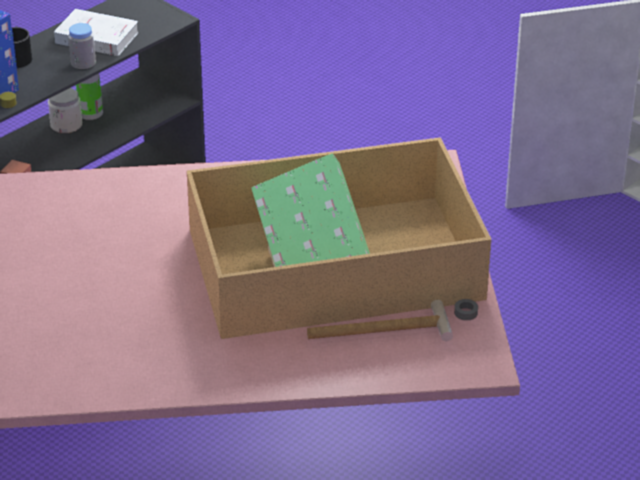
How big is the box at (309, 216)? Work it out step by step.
Physical span ≈ 20.6 cm
Opposite edges: (265, 231), (352, 202)
Span in the image = √((352 − 265)² + (231 − 202)²) = 92 px
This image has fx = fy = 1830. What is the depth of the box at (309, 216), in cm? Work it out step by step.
Distance from the camera = focal length × physical span / span in the image = 1830 × 20.6 / 92 = 409.8 cm
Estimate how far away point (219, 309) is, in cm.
389.8
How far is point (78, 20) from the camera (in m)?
4.893
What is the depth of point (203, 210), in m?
4.217
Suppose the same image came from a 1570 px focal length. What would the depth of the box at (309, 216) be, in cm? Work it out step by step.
Distance from the camera = focal length × physical span / span in the image = 1570 × 20.6 / 92 = 351.5 cm
